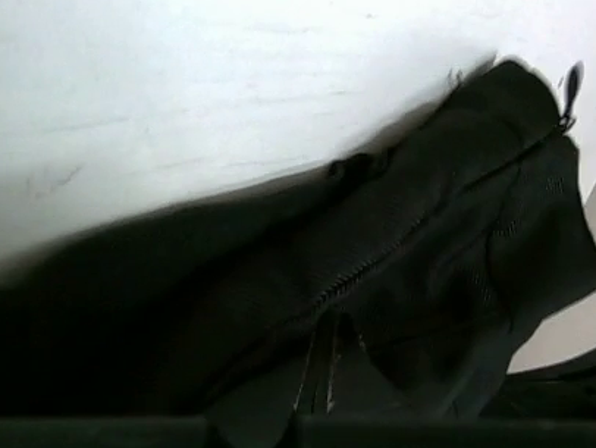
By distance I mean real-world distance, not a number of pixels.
**distance from point [118, 282] to point [260, 153]? A rough figure will do. Don't use digits.**
Four centimetres

**I want to know how far point [88, 103] is from point [212, 388]. A rough figure will do. Don't use digits.**
Five centimetres

**Which is closer: point [88, 103], point [382, 234]?**
Point [88, 103]

**Where along the depth axis is point [6, 59], counting from the camera? A rough figure will do. Don't use digits.**
Seven centimetres

**What's the depth to point [212, 388]? A rough figure will do. Don't use digits.**
Eleven centimetres

**What's the camera depth reading for point [260, 153]? A rough figure will do. Don't use digits.**
Twelve centimetres

